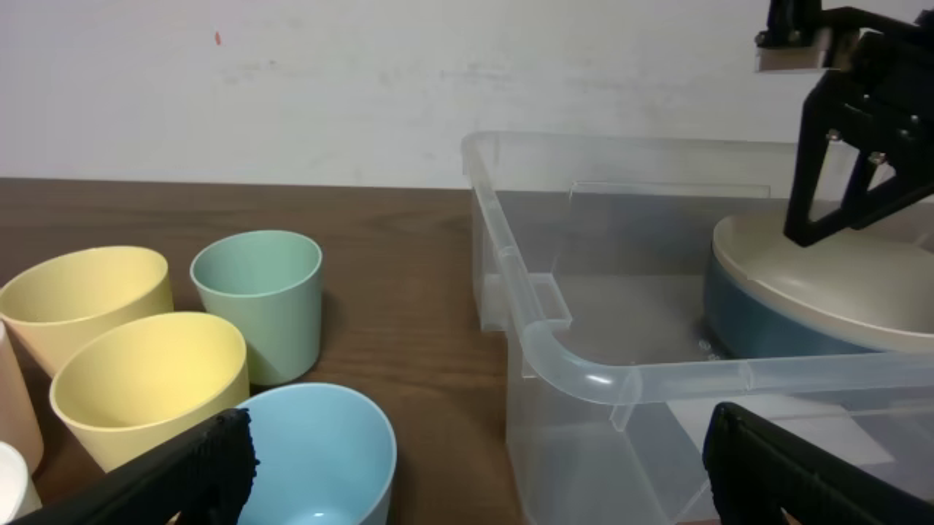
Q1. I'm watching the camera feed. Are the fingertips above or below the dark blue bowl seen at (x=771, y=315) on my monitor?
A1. Below

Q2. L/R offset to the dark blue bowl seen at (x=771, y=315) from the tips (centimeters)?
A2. Right 20.0 cm

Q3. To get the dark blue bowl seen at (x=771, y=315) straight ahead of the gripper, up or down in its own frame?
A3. Down

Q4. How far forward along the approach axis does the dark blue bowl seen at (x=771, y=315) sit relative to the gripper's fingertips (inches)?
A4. About 7.6 in

